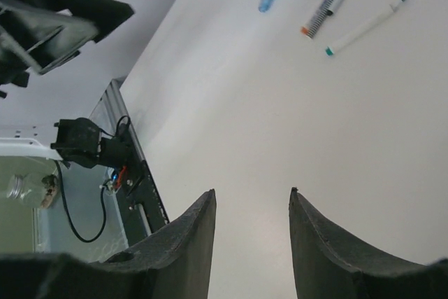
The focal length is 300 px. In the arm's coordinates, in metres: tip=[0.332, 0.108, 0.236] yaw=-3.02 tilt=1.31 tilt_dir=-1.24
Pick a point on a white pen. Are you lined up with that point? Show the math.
White pen: at (380, 18)
Spot straight below the gripper: (383, 236)
Gap right in the image ≈ 0.037 m
Gap up in the image ≈ 0.267 m
Image right, in the arm's axes = (cos(yaw), sin(yaw)) = (cos(-3.02), sin(-3.02)) = (-0.993, -0.121)
Image up, in the arm's axes = (-sin(yaw), cos(yaw)) = (0.121, -0.993)
Move = gap right · image right + gap up · image up = 0.037 · (-0.993, -0.121) + 0.267 · (0.121, -0.993) = (-0.004, -0.270) m
Goal = tip + move = (0.332, 0.108) + (-0.004, -0.270) = (0.328, -0.162) m
Distance to move = √((-0.004)² + (-0.270)²) = 0.270 m
Lined up (within 0.02 m)? 0.270 ≥ 0.02, so no
